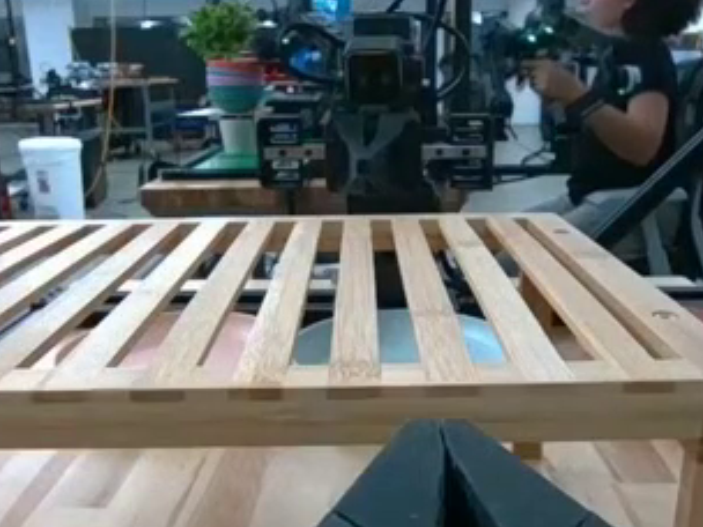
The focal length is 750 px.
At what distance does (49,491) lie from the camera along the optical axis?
0.476 metres

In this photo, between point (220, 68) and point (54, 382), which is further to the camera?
point (220, 68)

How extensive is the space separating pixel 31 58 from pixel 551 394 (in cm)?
571.4

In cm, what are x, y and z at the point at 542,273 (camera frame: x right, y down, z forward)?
(8.0, 0.5, 31.1)

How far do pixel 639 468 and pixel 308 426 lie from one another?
1.125ft

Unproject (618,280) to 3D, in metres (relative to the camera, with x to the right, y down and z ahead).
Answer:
(0.108, 0.007, 0.298)

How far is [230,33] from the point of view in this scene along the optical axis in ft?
7.527

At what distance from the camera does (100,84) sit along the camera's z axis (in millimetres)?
5320

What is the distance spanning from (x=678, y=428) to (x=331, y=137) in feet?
1.320

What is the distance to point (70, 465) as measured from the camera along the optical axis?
507 mm

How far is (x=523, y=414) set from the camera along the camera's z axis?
20.8cm

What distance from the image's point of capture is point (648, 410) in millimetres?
207

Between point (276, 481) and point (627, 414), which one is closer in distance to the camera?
point (627, 414)

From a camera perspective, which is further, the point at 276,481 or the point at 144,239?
the point at 276,481

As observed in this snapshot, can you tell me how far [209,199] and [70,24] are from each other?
4029 mm

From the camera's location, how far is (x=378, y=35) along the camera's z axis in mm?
621

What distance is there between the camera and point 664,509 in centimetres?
42.8
